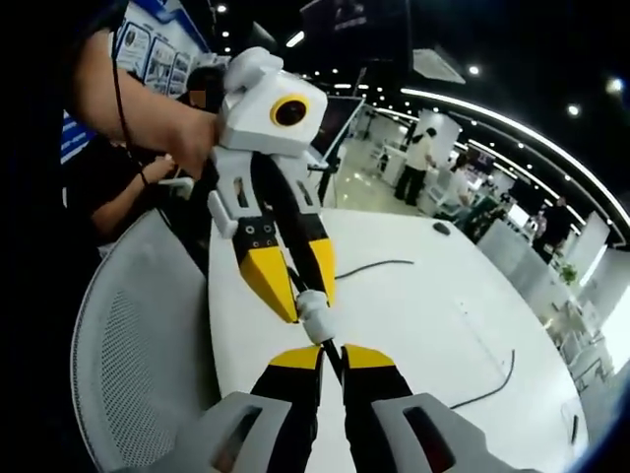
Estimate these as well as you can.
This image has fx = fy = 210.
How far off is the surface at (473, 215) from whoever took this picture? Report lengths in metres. about 2.174 m
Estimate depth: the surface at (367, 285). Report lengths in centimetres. about 45.3 cm
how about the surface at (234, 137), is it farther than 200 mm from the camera no
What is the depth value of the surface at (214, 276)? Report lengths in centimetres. about 34.8 cm
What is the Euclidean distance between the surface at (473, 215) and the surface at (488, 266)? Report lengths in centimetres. about 187.5 cm
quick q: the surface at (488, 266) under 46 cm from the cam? no
